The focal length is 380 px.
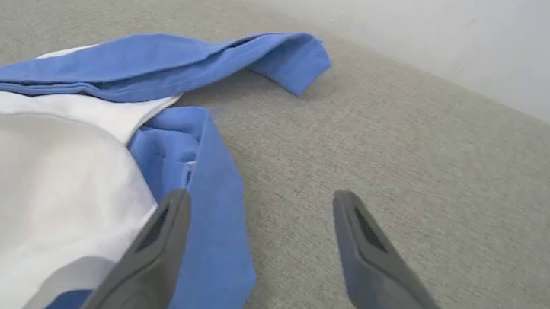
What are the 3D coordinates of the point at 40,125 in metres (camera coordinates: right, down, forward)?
(-0.113, -0.014, 0.178)

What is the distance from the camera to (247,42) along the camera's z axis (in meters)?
0.27

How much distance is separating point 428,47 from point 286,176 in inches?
12.77

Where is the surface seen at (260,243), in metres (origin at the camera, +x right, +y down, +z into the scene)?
(-0.008, 0.049, 0.206)

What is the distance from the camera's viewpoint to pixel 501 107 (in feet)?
1.12

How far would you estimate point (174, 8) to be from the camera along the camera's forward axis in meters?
0.37

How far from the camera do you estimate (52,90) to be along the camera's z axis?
0.720ft

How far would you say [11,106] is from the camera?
0.586 ft

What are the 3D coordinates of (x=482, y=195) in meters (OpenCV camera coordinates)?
(0.136, 0.027, 0.251)

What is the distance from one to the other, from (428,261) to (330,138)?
0.330 feet

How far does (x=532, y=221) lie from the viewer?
0.24 meters

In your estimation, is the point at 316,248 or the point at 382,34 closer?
the point at 316,248

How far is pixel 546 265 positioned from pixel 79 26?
0.39 metres

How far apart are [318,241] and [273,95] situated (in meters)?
0.12

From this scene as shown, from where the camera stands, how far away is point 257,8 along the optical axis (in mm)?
399

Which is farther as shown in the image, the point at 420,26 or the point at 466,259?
the point at 420,26

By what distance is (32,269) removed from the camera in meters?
0.14

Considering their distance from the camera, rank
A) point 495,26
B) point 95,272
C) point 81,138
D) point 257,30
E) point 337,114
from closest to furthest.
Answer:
point 95,272, point 81,138, point 337,114, point 257,30, point 495,26

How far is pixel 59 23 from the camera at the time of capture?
325 mm

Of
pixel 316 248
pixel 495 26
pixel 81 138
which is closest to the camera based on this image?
pixel 81 138

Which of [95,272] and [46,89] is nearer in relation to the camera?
[95,272]

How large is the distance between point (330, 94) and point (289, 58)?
0.04 m

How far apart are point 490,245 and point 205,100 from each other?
0.679 feet
